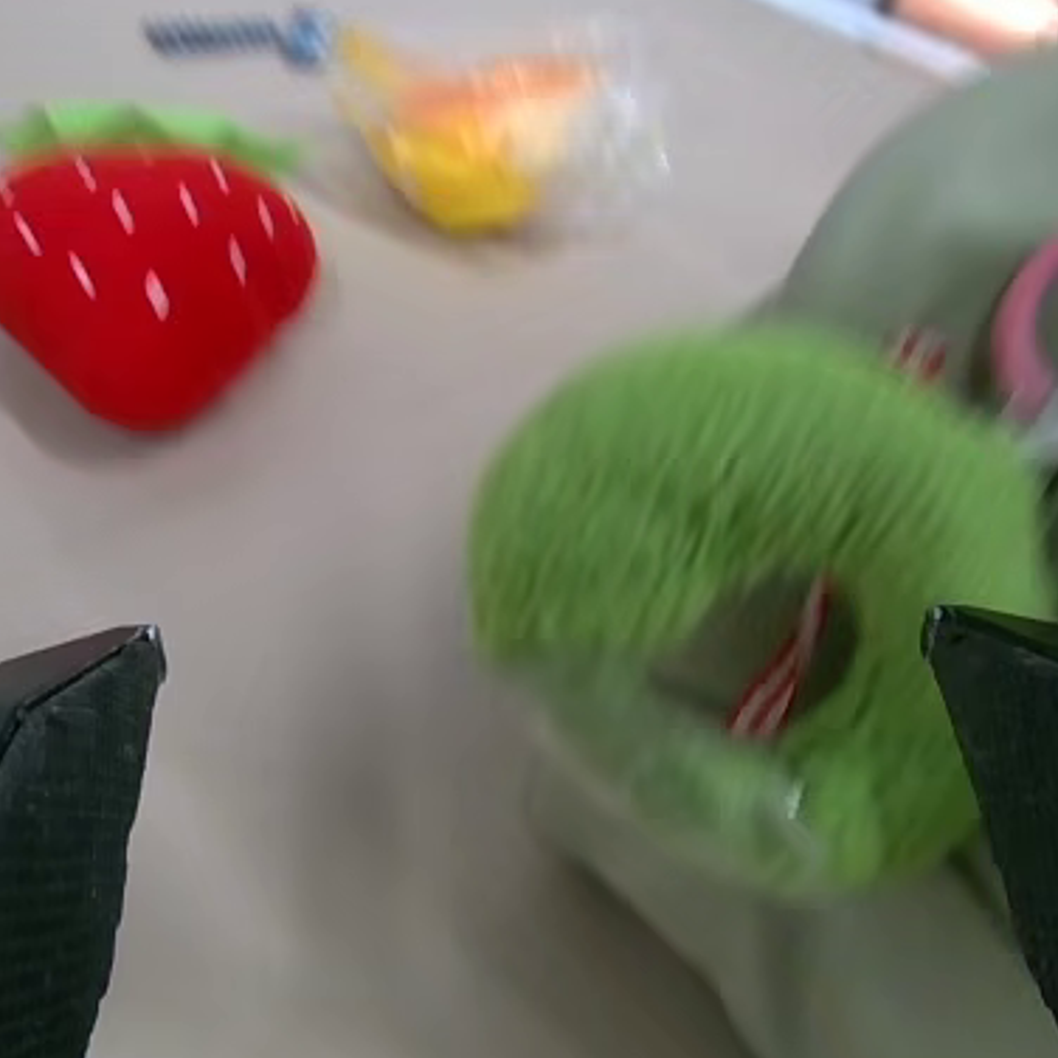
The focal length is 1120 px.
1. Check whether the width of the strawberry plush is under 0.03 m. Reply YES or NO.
NO.
